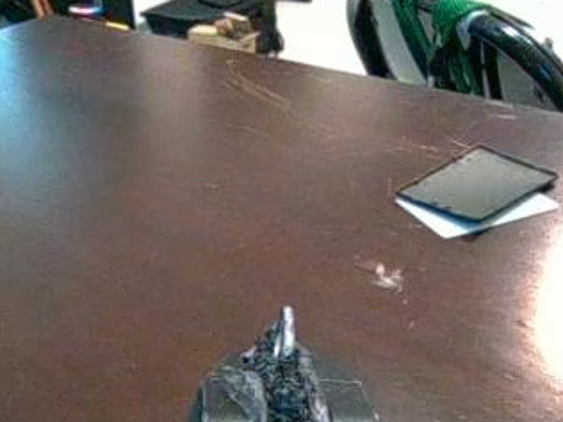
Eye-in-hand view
**Question:** Where along the depth axis is pixel (x=24, y=403), counting from the camera, in centimetres? Roughly is fine. Format: JSON
**Answer:** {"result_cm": 28}

**Question:** From pixel (x=106, y=269), how far is pixel (x=455, y=340), in centimetres? Roughly is fine. Format: JSON
**Answer:** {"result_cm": 18}

**Question:** Does pixel (x=492, y=59) lie beyond 100 cm of the camera? Format: JSON
**Answer:** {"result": false}

**Question:** Tell me which of pixel (x=106, y=269) and pixel (x=173, y=171) is more distant from the lens. Format: JSON
**Answer:** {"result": "pixel (x=173, y=171)"}

**Question:** Depth reading at pixel (x=93, y=364), in centimetres? Roughly is fine. Format: JSON
**Answer:** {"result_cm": 31}

**Question:** Length of the straight line joining pixel (x=173, y=171) and pixel (x=93, y=364), in centimetres? Roughly is fine. Format: JSON
**Answer:** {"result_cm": 20}

**Question:** Let me check the distance from pixel (x=492, y=59) to pixel (x=24, y=403). In centimetres, please. Roughly is fine. Format: JSON
**Answer:** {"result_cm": 52}

